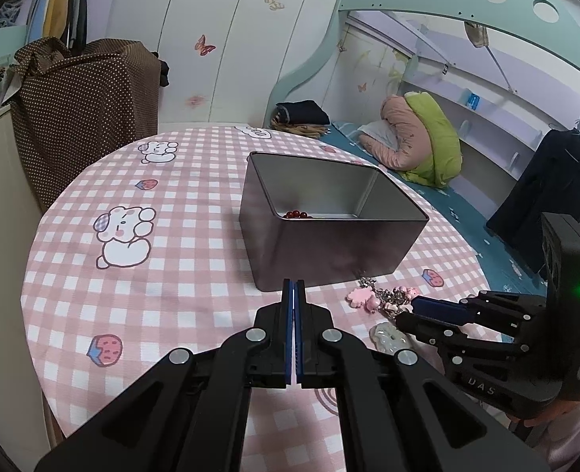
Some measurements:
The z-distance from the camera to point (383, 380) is 6.3 centimetres.
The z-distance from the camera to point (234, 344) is 7.2 centimetres.
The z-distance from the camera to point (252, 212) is 18.1 centimetres.
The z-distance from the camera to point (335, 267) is 18.4 centimetres.
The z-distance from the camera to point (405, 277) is 22.9 centimetres.
